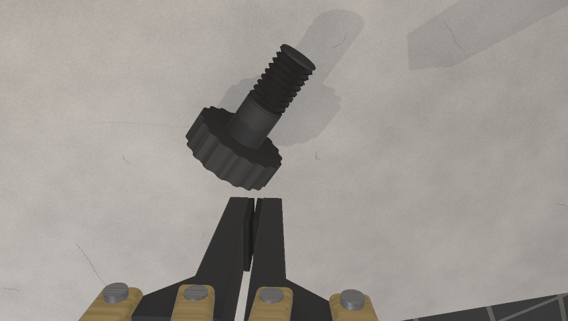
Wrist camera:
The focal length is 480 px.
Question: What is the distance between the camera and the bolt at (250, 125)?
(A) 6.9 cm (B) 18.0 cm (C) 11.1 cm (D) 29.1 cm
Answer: (B) 18.0 cm

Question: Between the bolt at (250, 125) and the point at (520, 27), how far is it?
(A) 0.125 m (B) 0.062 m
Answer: (A) 0.125 m

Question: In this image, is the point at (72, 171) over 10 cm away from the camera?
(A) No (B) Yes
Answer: (B) Yes

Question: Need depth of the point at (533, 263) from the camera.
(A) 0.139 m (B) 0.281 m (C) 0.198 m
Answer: (B) 0.281 m

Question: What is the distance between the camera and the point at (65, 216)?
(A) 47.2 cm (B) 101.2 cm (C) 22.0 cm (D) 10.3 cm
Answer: (C) 22.0 cm

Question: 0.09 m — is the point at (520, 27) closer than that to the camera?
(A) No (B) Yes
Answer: (A) No

